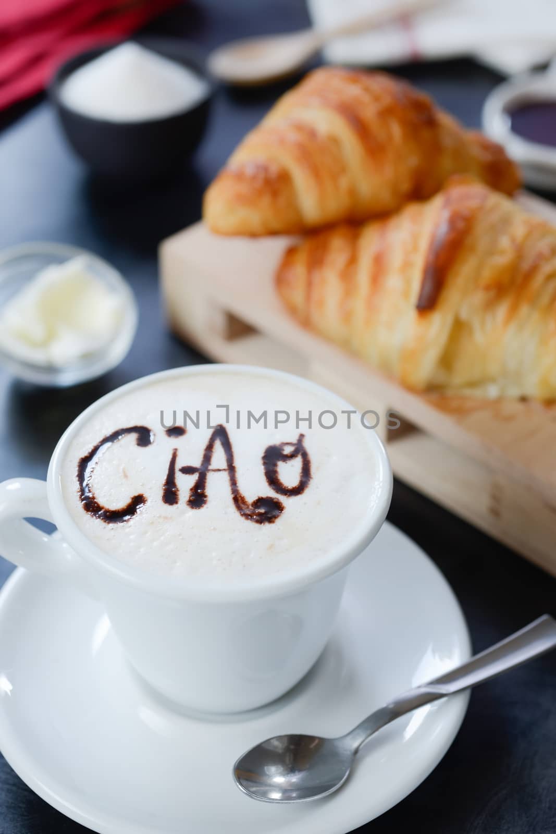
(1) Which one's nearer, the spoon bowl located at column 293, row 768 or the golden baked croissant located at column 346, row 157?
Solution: That would be the spoon bowl.
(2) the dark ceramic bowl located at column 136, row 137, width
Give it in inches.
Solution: Around 2.9 in across.
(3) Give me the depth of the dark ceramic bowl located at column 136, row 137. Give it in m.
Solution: About 0.678 m from the camera.
